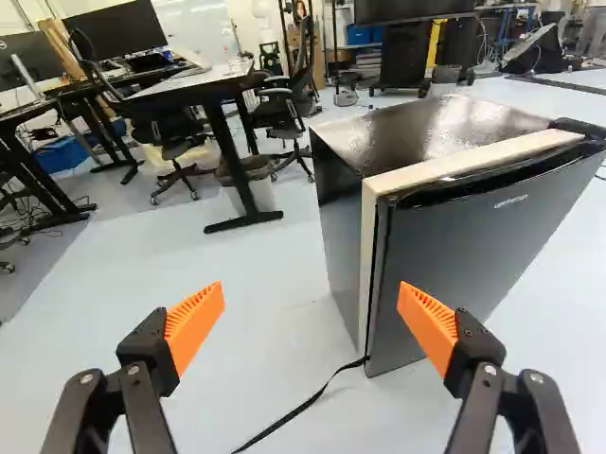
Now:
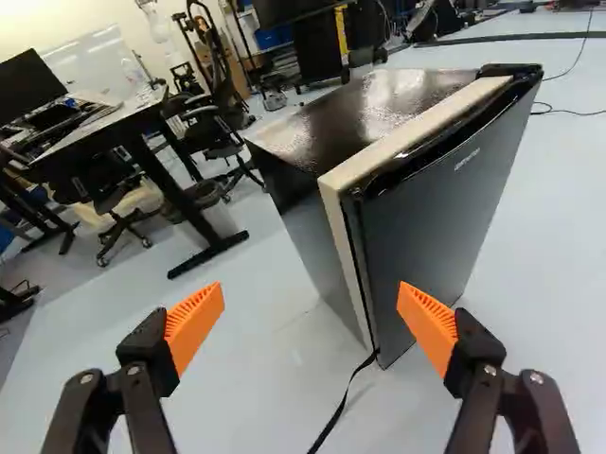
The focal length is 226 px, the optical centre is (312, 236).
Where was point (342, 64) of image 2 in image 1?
[424, 77]
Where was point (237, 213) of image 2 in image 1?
[278, 193]
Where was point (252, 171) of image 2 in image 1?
[304, 159]
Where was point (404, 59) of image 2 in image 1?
[491, 87]
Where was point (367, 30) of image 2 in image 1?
[461, 49]
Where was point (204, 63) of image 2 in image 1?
[291, 46]
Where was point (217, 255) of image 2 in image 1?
[250, 225]
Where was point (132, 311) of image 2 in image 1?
[165, 250]
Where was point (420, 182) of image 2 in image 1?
[457, 208]
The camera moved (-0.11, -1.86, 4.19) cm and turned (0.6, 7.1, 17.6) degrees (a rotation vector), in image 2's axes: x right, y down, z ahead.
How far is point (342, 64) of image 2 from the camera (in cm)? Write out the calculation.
Same point in image 1: (424, 77)
Lens distortion: small
With the camera's turn undone = (424, 77) rotated by (-0.6, -7.1, -17.6) degrees = (341, 65)
Parallax in x = 341 − 342 = -1 px, too small to triangulate
Estimated depth ≈ 369.8 cm
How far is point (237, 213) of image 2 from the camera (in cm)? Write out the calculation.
Same point in image 1: (278, 193)
Lens distortion: small
With the camera's turn undone = (278, 193) rotated by (-0.6, -7.1, -17.6) degrees = (238, 211)
Parallax in y = 211 − 213 = -2 px, too small to triangulate
Estimated depth ≈ 177.4 cm
